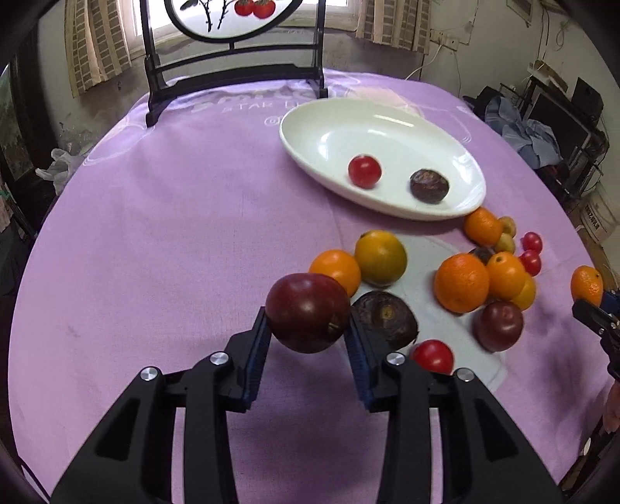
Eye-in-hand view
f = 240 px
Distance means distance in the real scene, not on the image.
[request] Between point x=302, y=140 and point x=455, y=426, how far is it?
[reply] 28.6 centimetres
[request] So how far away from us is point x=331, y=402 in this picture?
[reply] 12.6 centimetres
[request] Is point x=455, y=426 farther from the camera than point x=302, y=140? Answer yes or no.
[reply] No
